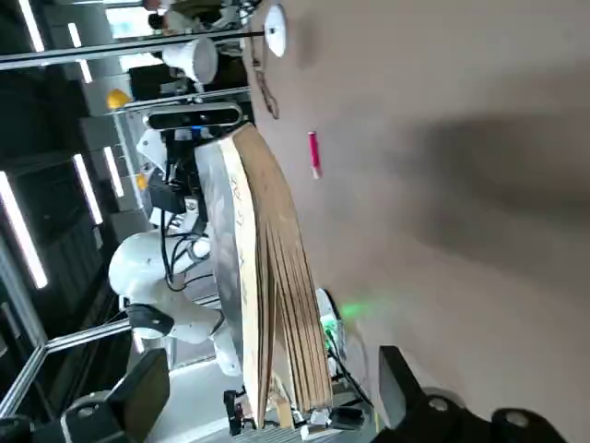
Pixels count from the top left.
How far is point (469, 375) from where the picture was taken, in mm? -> 570 mm
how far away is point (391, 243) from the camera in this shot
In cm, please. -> 71.7 cm
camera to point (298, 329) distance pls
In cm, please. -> 19.3 cm
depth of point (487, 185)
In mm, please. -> 448 mm
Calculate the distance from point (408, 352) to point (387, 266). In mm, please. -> 186 mm
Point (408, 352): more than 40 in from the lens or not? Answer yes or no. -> no
